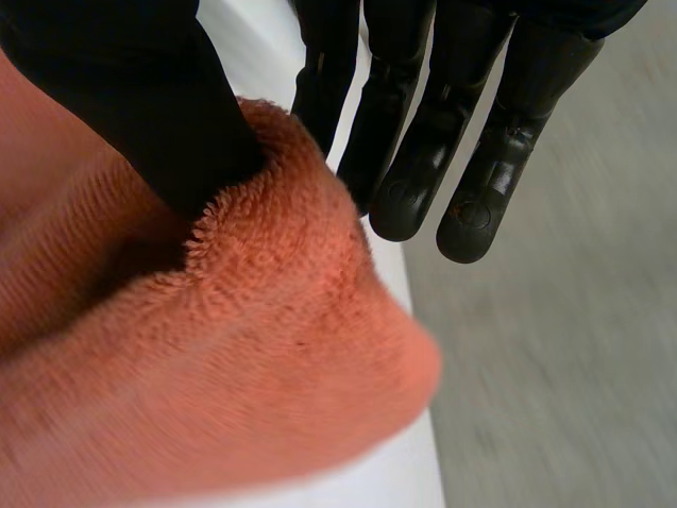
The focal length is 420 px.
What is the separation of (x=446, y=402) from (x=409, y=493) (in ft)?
0.547

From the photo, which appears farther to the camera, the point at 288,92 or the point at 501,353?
the point at 501,353

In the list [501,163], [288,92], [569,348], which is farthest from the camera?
[569,348]

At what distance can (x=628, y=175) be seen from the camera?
22.53 inches

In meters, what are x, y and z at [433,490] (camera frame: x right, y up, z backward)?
(0.126, -0.314, -0.555)

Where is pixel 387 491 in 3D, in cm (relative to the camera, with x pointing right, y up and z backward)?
(5.0, -24.5, -43.2)

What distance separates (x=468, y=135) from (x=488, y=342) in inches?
13.34

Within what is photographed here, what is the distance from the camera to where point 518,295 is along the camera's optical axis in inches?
23.86

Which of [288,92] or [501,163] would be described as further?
[288,92]

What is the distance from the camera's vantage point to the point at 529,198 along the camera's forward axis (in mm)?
630

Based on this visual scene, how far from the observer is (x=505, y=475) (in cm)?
56.0

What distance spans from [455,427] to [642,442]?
222 millimetres

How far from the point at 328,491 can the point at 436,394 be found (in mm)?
330

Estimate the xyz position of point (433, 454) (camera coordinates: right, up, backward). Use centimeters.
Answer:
(13.4, -28.4, -59.3)

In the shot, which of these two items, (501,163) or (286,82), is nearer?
(501,163)

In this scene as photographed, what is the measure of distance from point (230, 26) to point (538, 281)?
507 mm

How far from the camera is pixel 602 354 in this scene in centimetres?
54.0

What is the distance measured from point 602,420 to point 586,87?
47.3cm

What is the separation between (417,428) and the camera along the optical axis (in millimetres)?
561

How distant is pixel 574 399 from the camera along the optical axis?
54.3 centimetres

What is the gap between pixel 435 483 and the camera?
22.50 inches

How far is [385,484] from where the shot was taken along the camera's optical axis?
43.1cm

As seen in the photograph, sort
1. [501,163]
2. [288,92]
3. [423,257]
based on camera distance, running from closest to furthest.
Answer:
[501,163] → [288,92] → [423,257]
